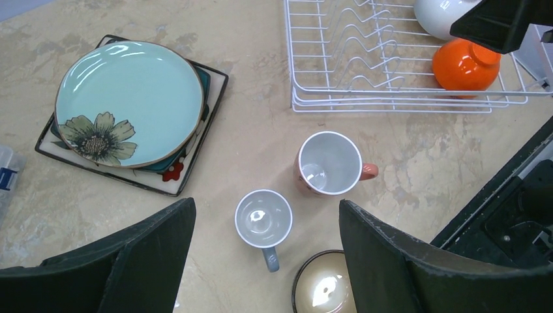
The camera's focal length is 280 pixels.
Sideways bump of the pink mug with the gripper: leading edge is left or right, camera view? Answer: right
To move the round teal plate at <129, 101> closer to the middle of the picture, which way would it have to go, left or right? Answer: right
